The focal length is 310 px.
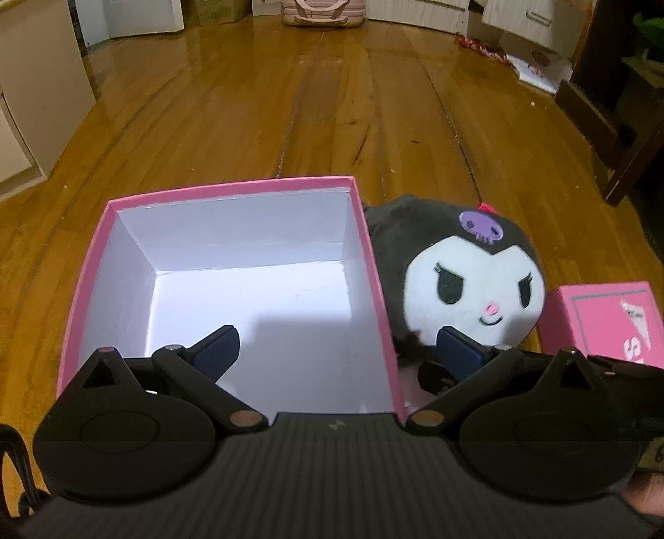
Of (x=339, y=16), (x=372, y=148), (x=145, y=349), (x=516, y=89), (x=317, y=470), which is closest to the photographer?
(x=317, y=470)

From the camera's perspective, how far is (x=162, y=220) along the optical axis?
0.223 metres

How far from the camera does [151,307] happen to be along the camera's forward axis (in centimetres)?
26.1

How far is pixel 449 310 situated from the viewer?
176mm

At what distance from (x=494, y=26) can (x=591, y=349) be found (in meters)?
0.973

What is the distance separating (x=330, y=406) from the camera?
0.227 metres

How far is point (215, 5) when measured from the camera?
785 millimetres

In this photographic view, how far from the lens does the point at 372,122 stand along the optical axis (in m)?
0.456

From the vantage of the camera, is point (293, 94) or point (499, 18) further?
point (499, 18)

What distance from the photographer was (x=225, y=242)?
25.7 centimetres

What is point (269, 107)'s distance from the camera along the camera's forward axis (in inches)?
18.49

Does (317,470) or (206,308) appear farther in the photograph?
(206,308)

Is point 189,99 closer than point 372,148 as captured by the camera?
No

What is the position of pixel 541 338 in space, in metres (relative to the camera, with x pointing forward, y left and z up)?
(0.259, -0.210, -0.081)

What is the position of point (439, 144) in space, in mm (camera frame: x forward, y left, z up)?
(437, -160, 177)

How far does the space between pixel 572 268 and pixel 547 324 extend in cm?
13.0

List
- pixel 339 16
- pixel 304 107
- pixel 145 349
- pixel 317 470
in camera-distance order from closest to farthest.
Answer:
pixel 317 470
pixel 145 349
pixel 304 107
pixel 339 16

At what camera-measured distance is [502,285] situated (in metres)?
0.175

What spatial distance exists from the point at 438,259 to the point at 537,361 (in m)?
0.106

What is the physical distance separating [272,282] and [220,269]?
55 mm

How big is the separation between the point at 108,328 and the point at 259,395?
0.434ft

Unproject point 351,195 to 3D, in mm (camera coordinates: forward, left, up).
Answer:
(224, -11, 47)

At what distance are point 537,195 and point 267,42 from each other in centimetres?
76.0
